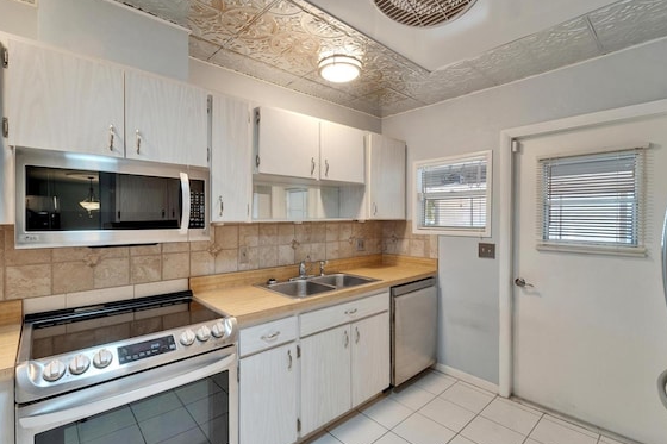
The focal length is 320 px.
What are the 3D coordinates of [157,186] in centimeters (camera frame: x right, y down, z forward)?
(-92, -19, 165)

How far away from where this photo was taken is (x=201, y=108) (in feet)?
5.85

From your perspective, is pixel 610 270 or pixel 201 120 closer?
pixel 201 120

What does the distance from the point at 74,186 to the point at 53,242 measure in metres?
0.26

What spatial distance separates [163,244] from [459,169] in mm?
2421

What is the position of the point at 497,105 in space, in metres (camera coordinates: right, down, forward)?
(1.32, -0.94, 2.59)

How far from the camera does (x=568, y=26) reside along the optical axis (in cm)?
177

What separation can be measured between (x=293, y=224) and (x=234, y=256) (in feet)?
1.96

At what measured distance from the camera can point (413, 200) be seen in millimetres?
3102

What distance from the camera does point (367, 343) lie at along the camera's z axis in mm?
2283

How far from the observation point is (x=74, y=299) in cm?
166

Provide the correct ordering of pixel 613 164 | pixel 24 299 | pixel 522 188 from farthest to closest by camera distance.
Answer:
1. pixel 522 188
2. pixel 613 164
3. pixel 24 299

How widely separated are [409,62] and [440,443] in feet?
8.19

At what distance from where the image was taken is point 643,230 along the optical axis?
6.47 feet

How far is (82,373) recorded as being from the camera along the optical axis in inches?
46.3

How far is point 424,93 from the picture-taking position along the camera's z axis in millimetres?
2732

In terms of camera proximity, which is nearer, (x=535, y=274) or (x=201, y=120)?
(x=201, y=120)

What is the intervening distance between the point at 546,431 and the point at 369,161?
92.2 inches

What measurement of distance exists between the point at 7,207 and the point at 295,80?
194 centimetres

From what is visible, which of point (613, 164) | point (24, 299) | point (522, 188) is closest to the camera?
point (24, 299)

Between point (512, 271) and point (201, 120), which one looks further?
point (512, 271)

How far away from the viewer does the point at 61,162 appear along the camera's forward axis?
1398 mm

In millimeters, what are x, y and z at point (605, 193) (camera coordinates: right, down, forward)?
(1783, -186, 2097)
